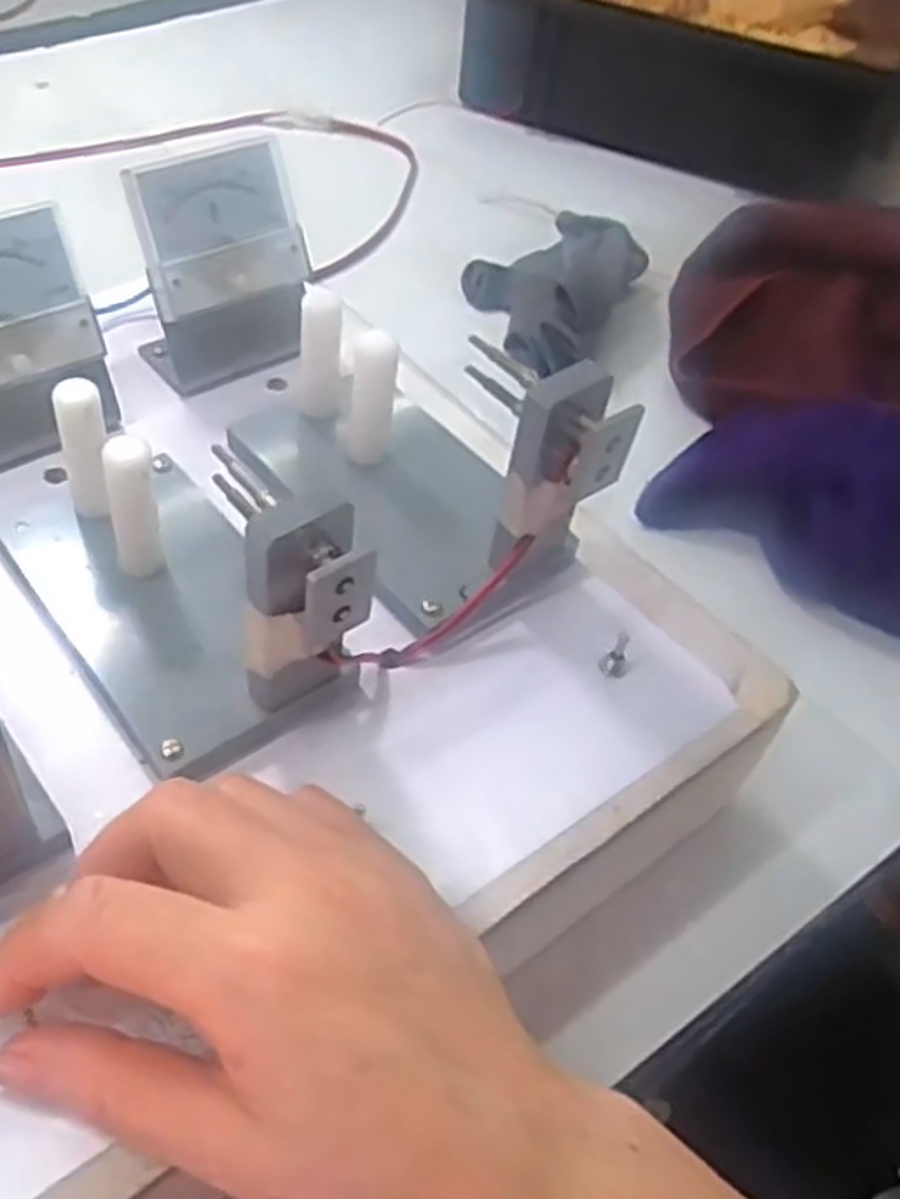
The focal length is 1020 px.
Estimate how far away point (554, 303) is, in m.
0.54
